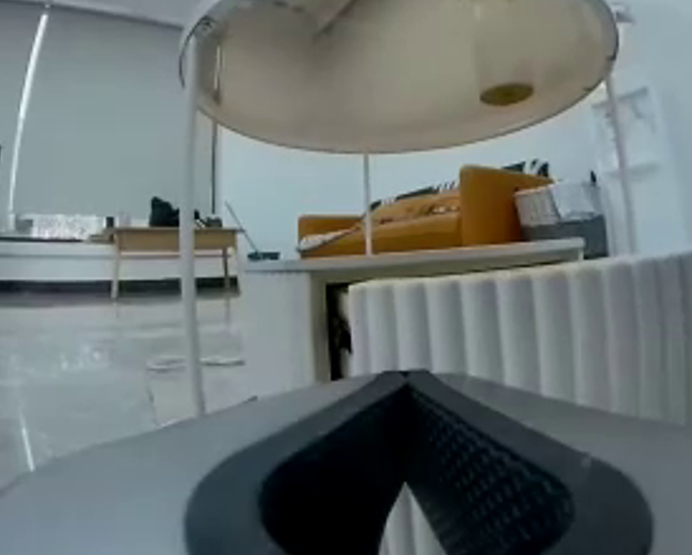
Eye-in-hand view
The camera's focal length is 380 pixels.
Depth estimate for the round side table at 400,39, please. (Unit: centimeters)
The range from the camera to the round side table at 400,39 is 35.9 centimeters.
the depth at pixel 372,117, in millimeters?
The camera is separated from pixel 372,117 by 584 millimeters.
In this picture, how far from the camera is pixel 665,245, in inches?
Relative to the camera, pixel 665,245 sits at a depth of 44.4 inches.
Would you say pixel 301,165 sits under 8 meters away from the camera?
yes
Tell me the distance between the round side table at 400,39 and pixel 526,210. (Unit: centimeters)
The segment joining the round side table at 400,39 and pixel 526,210 has a length of 119.4 centimeters.
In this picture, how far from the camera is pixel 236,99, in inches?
In this image, the depth of pixel 236,99 is roughly 18.6 inches.
